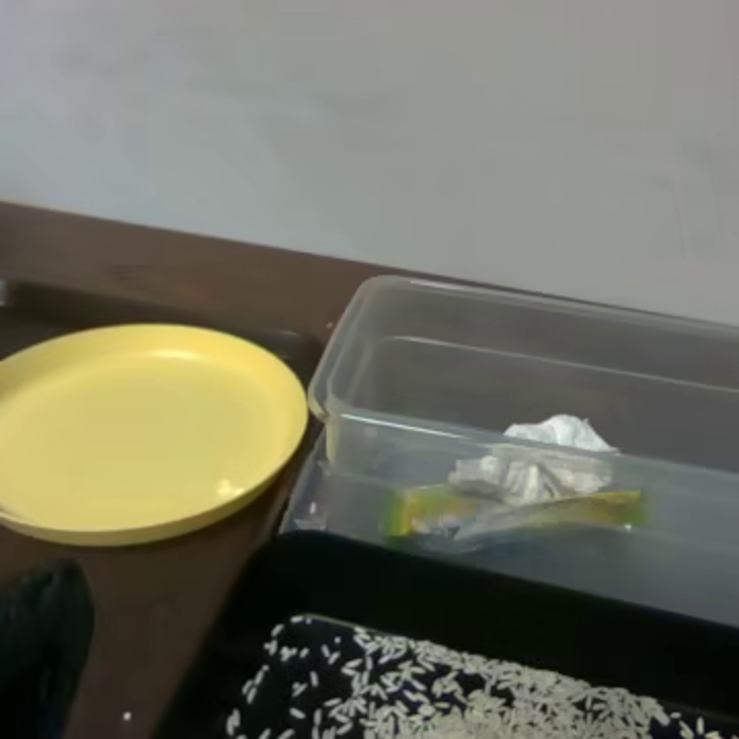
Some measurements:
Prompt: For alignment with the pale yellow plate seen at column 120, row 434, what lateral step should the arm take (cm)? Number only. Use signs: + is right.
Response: -15.9

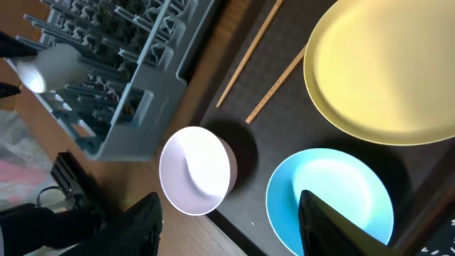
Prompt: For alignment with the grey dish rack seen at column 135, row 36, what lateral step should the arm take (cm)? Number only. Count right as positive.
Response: -17.6

